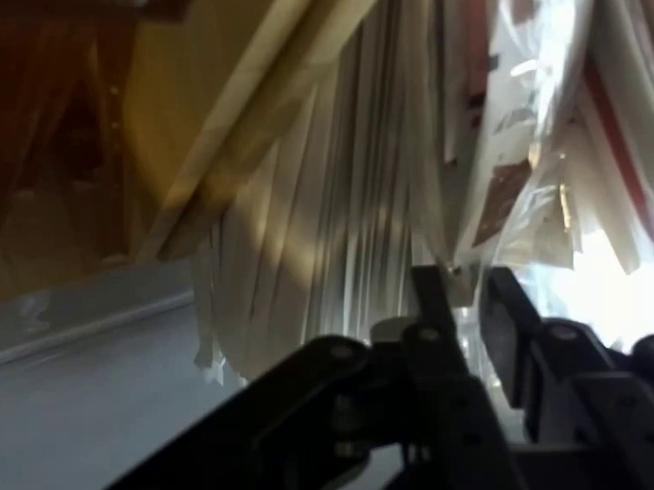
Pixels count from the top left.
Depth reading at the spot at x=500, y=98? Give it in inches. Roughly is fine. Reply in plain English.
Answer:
Somewhere near 5 inches.
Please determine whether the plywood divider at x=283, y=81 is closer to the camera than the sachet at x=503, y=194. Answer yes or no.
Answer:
yes
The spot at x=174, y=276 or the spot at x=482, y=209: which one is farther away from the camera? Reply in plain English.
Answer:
I think the spot at x=174, y=276.
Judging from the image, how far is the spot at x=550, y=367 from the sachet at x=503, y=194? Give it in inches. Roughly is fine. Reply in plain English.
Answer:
It comes to 2 inches.
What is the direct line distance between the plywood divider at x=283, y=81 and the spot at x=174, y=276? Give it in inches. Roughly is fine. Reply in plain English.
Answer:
Just about 6 inches.
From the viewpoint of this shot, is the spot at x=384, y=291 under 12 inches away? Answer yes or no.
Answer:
yes
